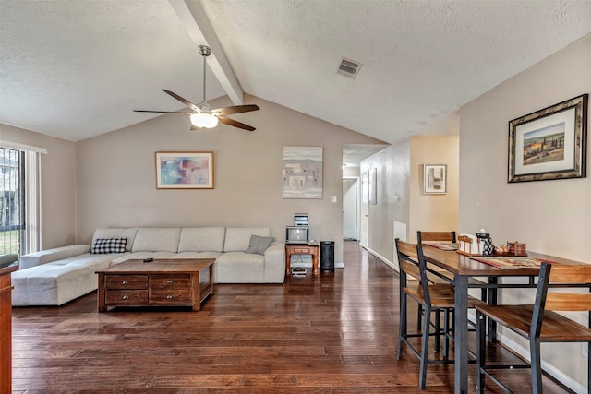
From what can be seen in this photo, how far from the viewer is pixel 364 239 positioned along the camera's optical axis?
24.8 ft

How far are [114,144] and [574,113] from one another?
6353mm

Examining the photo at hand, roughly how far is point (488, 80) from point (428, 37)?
2.62ft

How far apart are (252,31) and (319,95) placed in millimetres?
1436

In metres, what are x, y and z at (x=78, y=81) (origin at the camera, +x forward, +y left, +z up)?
(3.50, 2.72, 1.45)

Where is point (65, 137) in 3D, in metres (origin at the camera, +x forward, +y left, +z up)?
(4.96, 4.09, 1.07)

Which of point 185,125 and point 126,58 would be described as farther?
point 185,125

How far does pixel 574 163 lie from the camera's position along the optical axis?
1.91 m

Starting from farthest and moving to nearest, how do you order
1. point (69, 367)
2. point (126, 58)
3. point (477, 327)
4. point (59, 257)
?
point (59, 257) → point (126, 58) → point (69, 367) → point (477, 327)

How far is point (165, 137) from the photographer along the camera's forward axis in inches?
210

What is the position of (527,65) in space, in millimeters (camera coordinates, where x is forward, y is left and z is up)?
(2268, -1882, 1063)

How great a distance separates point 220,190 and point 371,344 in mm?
3816

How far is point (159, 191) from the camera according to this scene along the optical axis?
533 cm

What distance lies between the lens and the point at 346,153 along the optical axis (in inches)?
249

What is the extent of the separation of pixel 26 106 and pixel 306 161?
414cm

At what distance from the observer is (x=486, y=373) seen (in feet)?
5.70

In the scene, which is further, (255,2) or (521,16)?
(255,2)

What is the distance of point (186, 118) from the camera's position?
532 centimetres

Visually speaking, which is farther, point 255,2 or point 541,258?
point 255,2

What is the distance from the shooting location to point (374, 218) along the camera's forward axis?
653 cm

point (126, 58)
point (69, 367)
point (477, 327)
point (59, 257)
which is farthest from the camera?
point (59, 257)

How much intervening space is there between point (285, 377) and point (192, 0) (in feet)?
10.5

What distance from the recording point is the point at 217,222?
5.34 meters
